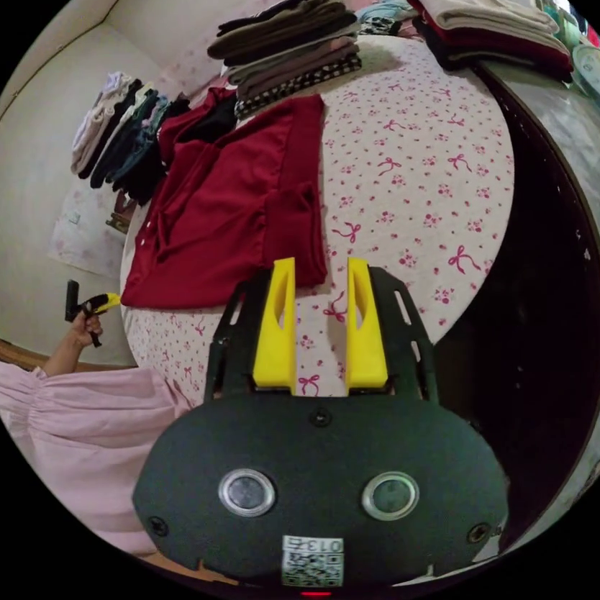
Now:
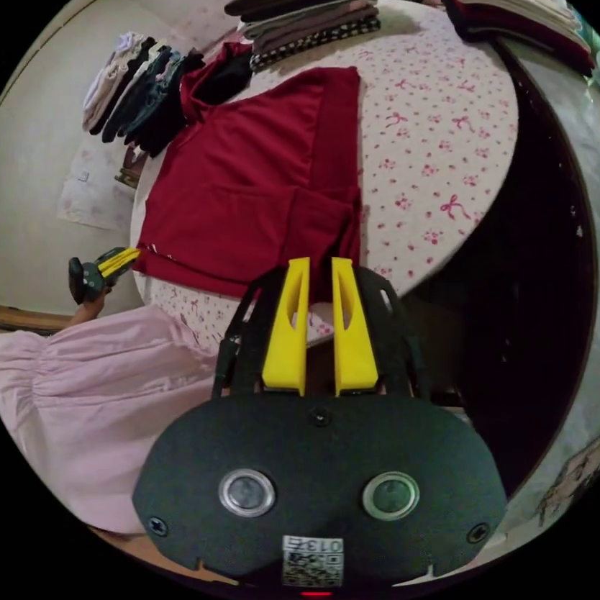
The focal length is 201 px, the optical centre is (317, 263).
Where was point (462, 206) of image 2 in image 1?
[470, 256]
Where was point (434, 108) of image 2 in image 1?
[427, 149]
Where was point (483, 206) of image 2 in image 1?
[492, 252]
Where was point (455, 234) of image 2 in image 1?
[465, 289]
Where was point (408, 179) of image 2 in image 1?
[409, 232]
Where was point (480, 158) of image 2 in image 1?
[482, 199]
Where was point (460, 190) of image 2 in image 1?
[466, 238]
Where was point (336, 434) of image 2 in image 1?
on the gripper
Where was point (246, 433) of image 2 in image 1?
on the gripper
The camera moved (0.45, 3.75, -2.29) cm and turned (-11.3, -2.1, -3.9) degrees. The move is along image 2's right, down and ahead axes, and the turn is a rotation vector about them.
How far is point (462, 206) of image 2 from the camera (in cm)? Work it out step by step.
Same point in image 1: (470, 256)
Lens distortion: too large to triangulate
Depth ≈ 20.7 cm
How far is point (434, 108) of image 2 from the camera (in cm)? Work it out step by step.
Same point in image 1: (427, 149)
Lens distortion: too large to triangulate
Depth ≈ 23.1 cm
